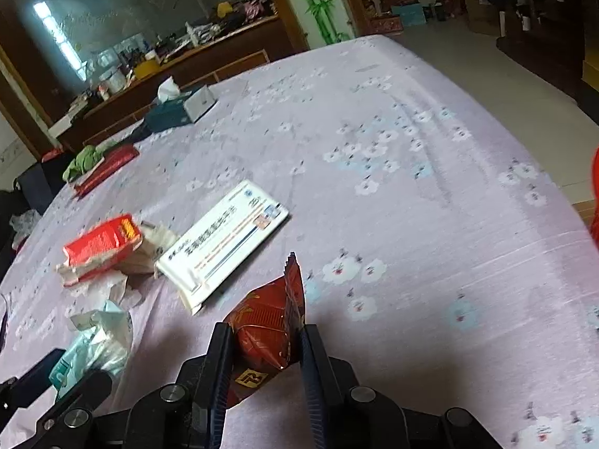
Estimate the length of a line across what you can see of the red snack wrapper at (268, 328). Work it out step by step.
Physical size: about 2.4 cm
Endpoints: (233, 330), (299, 328)
Apparent size = sqrt((299 - 233)^2 + (330 - 328)^2) = 66 px
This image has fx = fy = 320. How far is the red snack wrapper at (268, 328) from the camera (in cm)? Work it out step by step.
Depth = focal length * physical size / apparent size = 320 * 2.4 / 66 = 11.6 cm
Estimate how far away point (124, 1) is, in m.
2.435
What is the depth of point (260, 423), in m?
0.167
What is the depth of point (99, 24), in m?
2.285
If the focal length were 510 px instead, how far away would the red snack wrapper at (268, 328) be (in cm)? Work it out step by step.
Depth = focal length * physical size / apparent size = 510 * 2.4 / 66 = 18.5 cm
